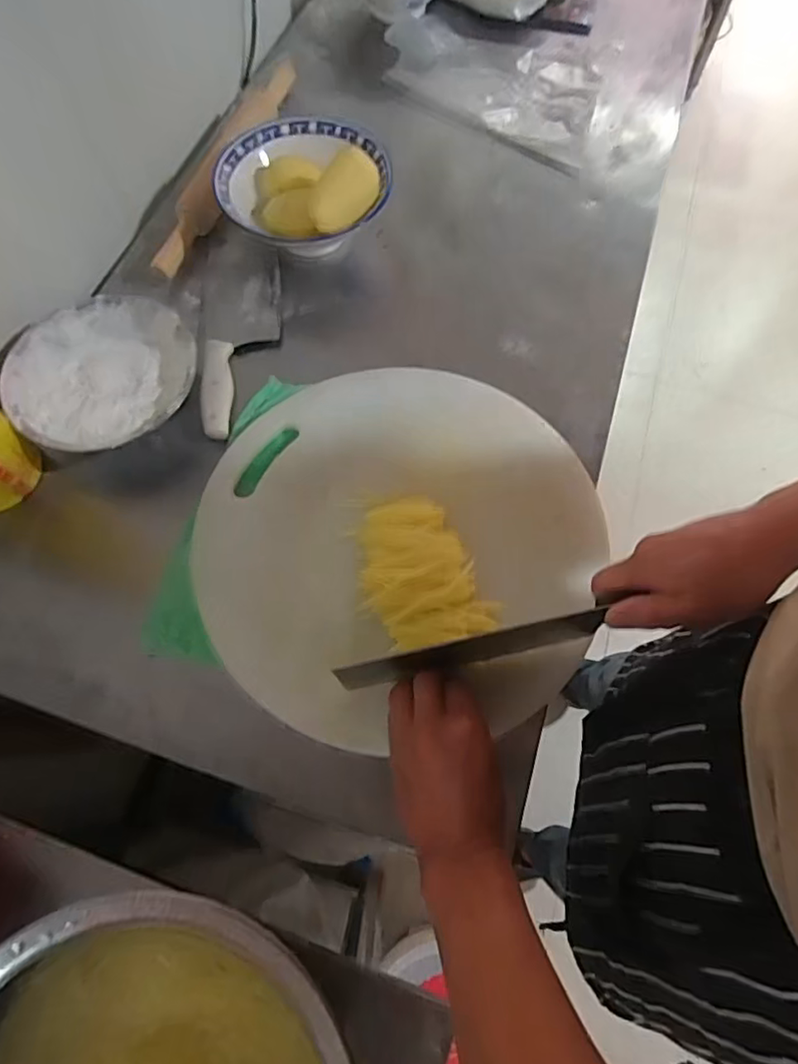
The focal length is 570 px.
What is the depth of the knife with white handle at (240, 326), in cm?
61.5
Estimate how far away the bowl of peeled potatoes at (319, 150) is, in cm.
64.2
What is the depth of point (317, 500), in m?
0.498
